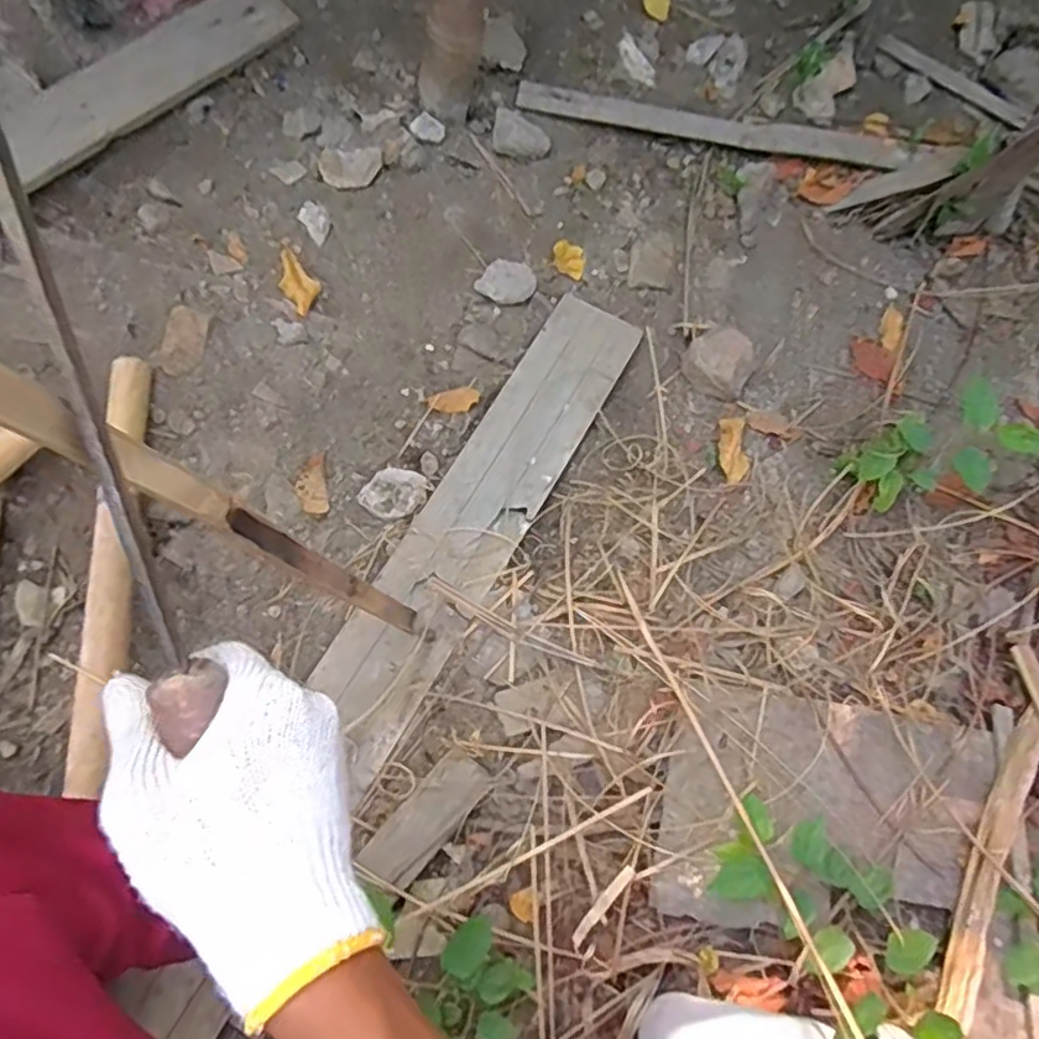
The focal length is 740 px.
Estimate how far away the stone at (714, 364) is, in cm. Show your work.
Endpoints: (721, 326), (721, 400)
Physical span ≈ 8.5 cm
Apparent span = 400 − 326 = 74 px
Distance from the camera = focal length × physical span ÷ apparent span = 740 × 8.5 ÷ 74 = 85.0 cm
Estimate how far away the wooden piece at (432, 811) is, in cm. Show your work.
Endpoints: (477, 762), (377, 878)
Physical span ≈ 14.2 cm
Apparent span = √((477 − 377)² + (878 − 762)²) = 153 px
Distance from the camera = focal length × physical span ÷ apparent span = 740 × 14.2 ÷ 153 = 68.7 cm
